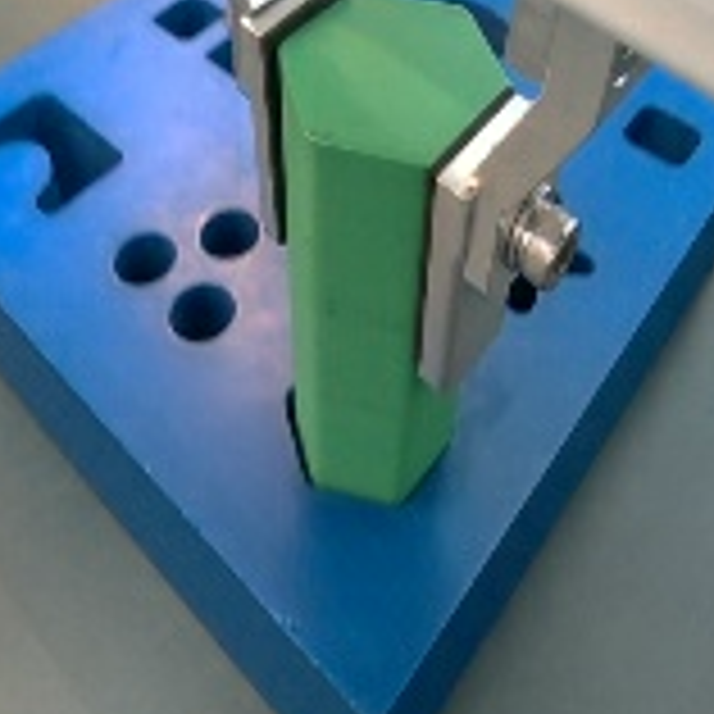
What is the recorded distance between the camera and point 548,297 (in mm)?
212

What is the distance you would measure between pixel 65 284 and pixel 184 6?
13.7cm

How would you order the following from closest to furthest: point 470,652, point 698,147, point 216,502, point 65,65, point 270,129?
point 270,129, point 216,502, point 470,652, point 698,147, point 65,65

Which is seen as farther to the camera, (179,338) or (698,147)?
(698,147)

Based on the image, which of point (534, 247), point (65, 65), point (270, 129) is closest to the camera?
point (534, 247)

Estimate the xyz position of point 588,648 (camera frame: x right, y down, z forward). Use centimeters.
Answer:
(6.9, 6.5, 20.9)

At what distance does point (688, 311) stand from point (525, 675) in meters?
0.14

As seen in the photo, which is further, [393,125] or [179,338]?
[179,338]

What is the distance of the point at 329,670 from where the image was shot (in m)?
0.15

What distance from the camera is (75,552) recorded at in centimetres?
22.3

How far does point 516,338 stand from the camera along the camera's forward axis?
202 millimetres

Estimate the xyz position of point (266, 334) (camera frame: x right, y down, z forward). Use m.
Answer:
(-0.026, -0.005, 0.200)

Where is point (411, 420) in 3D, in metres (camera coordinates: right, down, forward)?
(0.012, 0.011, 0.155)

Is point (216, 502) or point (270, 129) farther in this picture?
point (216, 502)

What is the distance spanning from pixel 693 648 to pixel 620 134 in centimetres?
13.3

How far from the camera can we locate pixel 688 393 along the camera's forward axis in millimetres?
261

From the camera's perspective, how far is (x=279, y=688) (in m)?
0.18

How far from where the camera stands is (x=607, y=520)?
0.763ft

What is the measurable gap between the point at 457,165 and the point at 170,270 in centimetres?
11.9

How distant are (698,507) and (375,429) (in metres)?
0.14

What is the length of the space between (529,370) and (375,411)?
0.06 m

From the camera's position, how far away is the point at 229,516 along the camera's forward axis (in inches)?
6.81

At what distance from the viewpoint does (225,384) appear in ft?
0.63
